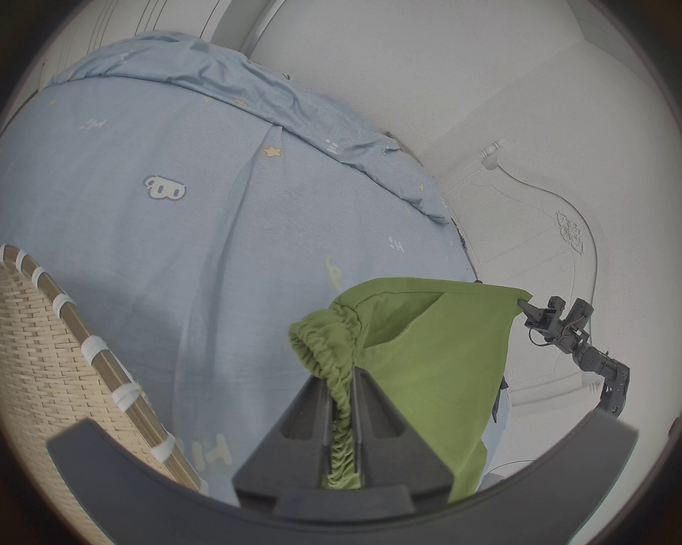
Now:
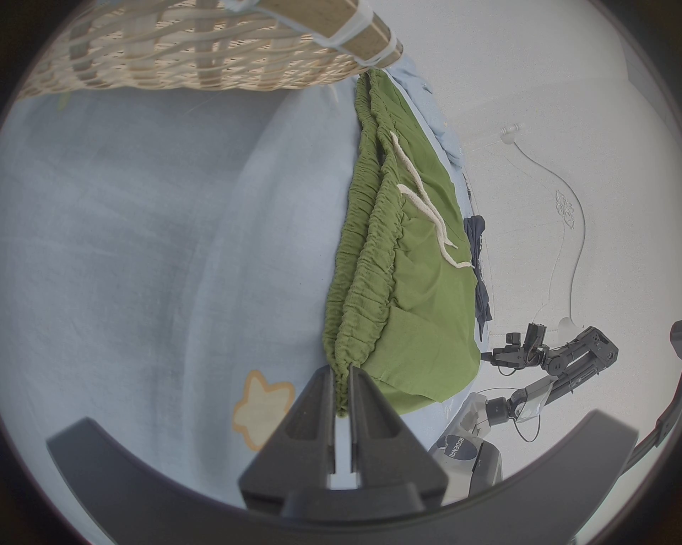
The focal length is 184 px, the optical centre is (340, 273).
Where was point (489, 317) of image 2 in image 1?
[504, 386]
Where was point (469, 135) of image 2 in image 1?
[448, 167]
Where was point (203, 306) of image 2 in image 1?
moved
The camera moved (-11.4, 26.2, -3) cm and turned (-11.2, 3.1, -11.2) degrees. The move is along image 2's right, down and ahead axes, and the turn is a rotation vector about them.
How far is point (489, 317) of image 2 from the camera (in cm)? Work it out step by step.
In image 1: (504, 386)
Lens distortion: too large to triangulate
Depth by eye ≈ 65.0 cm
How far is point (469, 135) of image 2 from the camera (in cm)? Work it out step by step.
In image 1: (448, 167)
Lens distortion: too large to triangulate
Depth by eye ≈ 105.2 cm
